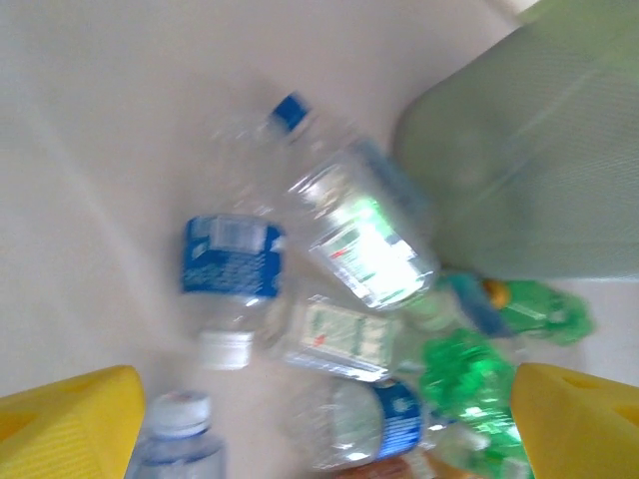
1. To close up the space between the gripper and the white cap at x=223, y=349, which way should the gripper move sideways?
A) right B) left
B
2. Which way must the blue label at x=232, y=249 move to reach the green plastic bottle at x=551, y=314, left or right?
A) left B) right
B
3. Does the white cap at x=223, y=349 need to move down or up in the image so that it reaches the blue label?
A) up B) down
A
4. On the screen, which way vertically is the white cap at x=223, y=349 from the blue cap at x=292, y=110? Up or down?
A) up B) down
B
